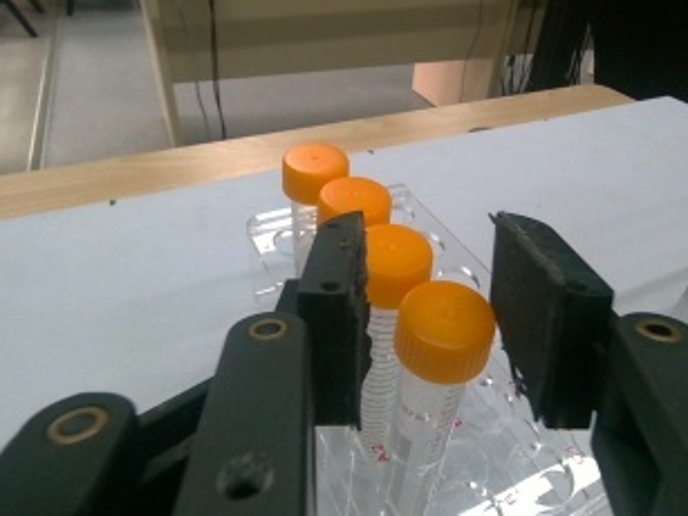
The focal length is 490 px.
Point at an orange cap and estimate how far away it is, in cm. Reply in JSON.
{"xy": [444, 330], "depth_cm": 9.8}
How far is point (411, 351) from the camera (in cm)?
9.9
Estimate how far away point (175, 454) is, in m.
0.063
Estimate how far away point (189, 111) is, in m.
1.603
